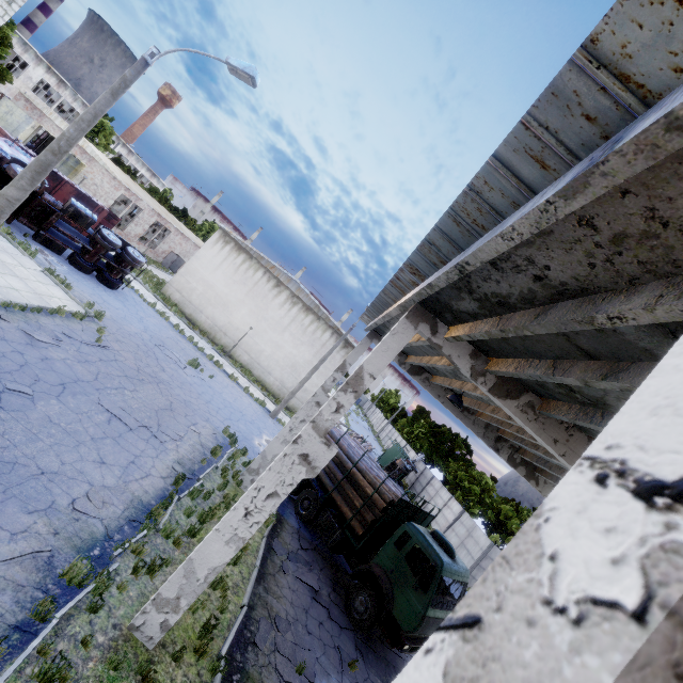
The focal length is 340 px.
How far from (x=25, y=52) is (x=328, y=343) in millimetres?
59788

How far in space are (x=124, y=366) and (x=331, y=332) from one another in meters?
17.9

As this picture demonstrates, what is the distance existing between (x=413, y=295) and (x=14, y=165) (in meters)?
21.3

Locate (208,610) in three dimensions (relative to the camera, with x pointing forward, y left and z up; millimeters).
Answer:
(7691, 2992, -6069)

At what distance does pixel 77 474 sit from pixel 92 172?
3373 centimetres

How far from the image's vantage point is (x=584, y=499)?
27.0 inches

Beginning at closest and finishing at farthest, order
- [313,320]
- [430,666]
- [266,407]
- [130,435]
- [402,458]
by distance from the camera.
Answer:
[430,666] → [130,435] → [266,407] → [313,320] → [402,458]

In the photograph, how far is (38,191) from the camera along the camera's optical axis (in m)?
17.3

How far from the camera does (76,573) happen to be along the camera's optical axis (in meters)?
6.08

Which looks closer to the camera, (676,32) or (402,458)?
(676,32)

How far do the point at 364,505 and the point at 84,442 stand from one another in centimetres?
923

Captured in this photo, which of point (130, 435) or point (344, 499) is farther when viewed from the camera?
point (344, 499)

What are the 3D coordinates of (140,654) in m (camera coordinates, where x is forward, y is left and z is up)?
(5.97, 3.52, -5.48)

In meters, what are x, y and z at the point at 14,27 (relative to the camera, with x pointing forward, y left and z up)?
(30.56, 29.27, 28.13)

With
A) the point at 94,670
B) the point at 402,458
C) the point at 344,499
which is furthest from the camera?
the point at 402,458

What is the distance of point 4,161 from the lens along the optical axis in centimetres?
1611

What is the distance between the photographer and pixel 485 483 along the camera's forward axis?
35.3 metres

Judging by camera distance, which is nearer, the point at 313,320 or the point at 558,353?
the point at 558,353

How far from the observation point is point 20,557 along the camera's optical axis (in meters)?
5.84

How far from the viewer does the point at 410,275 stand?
577cm

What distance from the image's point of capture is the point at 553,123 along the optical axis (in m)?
2.01

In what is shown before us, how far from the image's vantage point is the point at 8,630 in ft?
16.3

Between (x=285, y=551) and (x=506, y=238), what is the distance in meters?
12.6
